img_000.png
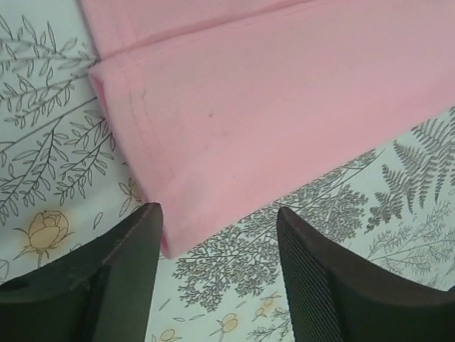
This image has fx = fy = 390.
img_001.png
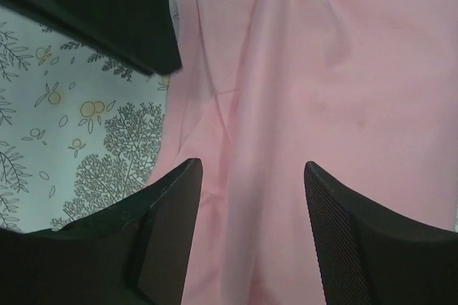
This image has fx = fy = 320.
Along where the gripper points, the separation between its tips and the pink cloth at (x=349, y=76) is 0.092 m.
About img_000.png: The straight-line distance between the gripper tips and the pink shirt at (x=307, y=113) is 0.094 m.
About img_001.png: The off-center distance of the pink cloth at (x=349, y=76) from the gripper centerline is 0.069 m right.
